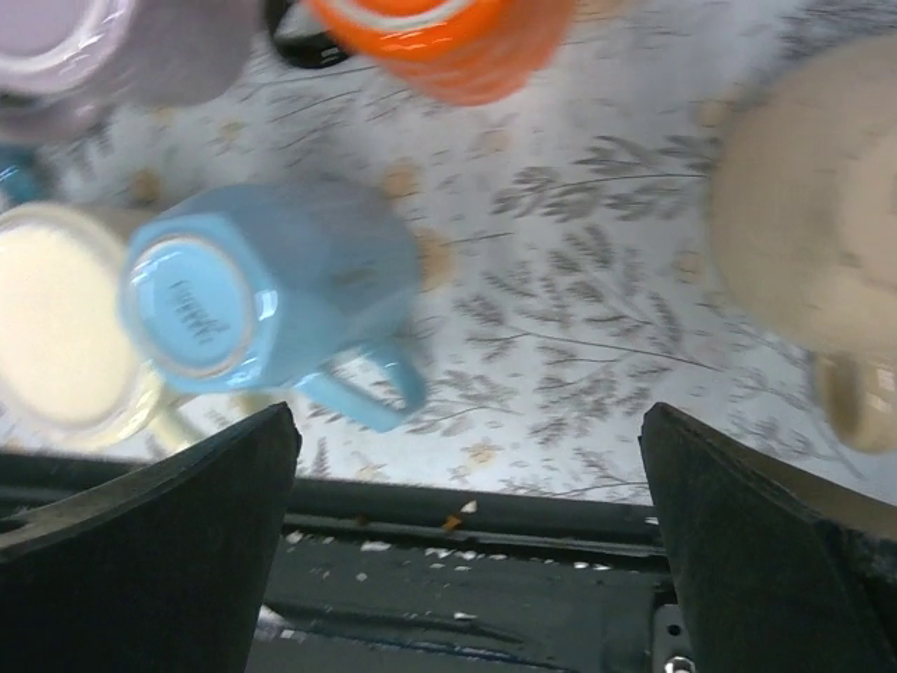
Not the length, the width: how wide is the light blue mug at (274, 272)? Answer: about 71 mm
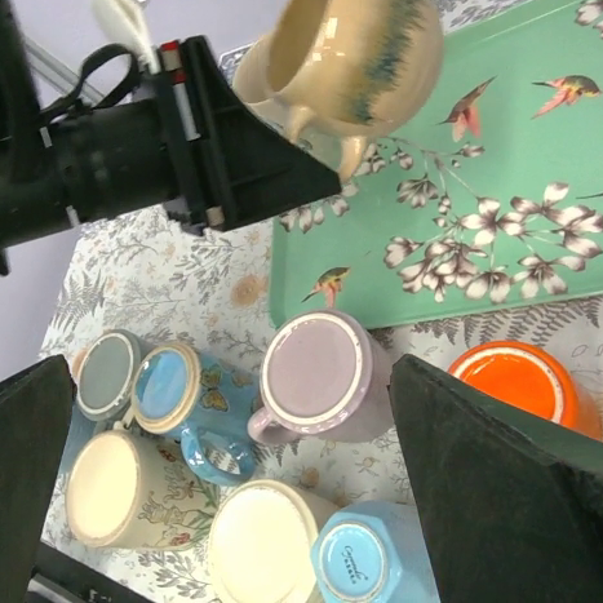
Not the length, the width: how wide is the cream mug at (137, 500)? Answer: about 98 mm
